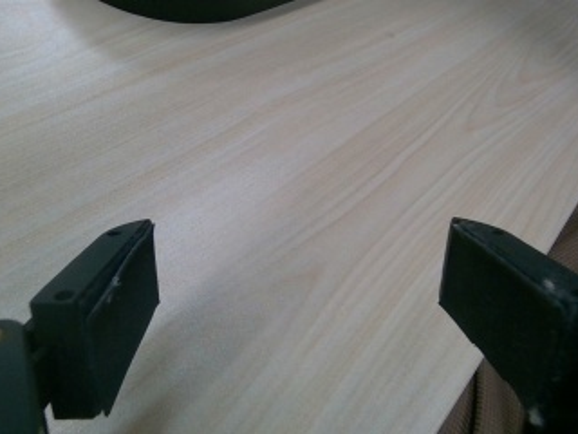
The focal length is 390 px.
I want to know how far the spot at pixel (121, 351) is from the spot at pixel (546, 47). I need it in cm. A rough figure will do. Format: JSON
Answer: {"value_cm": 37}
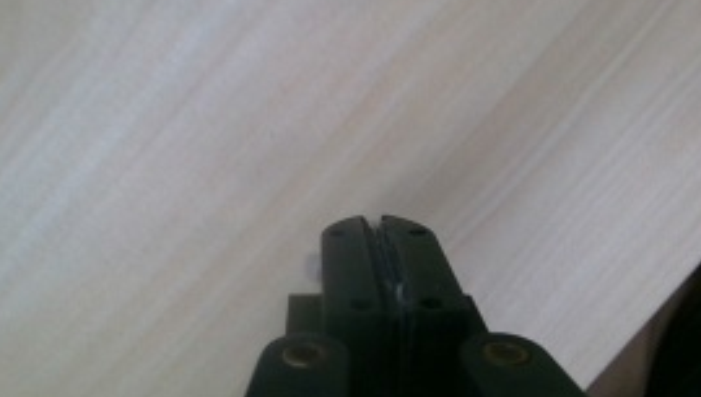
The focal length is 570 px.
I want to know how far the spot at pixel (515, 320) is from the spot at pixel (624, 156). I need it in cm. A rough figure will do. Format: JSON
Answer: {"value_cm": 8}
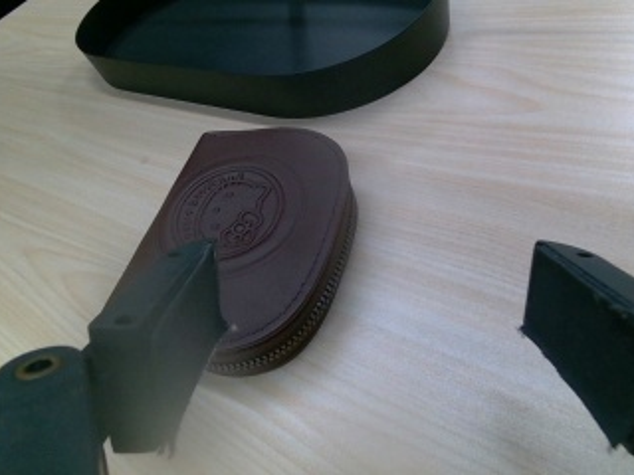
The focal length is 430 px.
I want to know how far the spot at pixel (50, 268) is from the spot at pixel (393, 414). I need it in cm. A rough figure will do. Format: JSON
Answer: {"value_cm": 20}
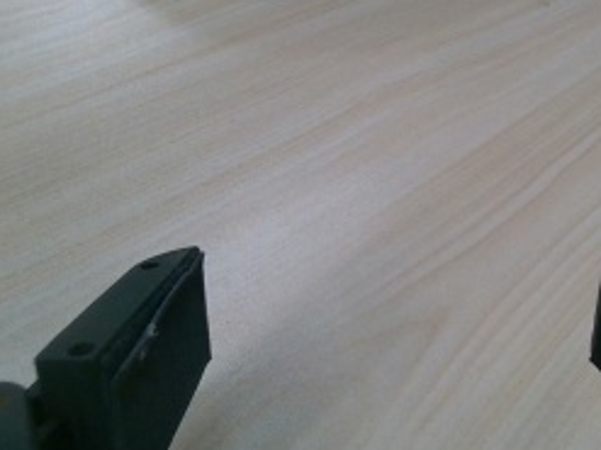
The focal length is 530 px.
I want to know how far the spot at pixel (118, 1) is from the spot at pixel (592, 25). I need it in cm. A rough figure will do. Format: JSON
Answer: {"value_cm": 21}
